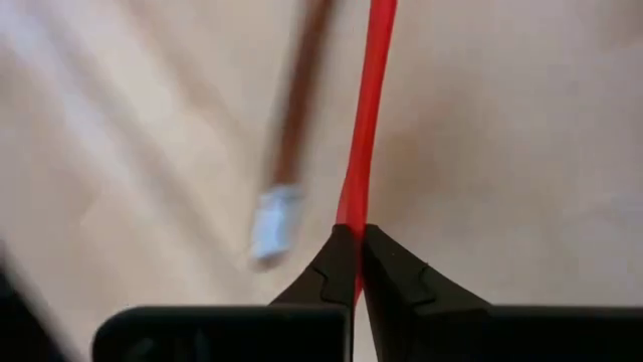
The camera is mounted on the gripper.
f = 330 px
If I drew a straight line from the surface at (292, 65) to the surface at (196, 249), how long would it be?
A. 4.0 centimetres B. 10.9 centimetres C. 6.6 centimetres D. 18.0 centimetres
B
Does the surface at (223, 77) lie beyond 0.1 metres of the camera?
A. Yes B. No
A
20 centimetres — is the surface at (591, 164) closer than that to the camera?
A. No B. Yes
B
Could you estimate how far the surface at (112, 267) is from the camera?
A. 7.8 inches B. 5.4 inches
A
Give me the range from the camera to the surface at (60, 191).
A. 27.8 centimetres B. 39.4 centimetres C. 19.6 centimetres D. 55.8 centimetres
C
